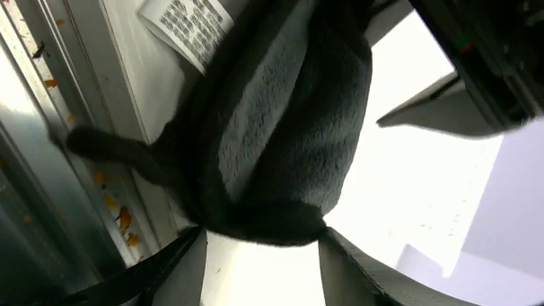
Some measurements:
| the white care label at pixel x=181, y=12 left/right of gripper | left |
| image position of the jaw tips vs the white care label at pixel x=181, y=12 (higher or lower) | lower |
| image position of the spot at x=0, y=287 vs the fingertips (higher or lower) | lower |
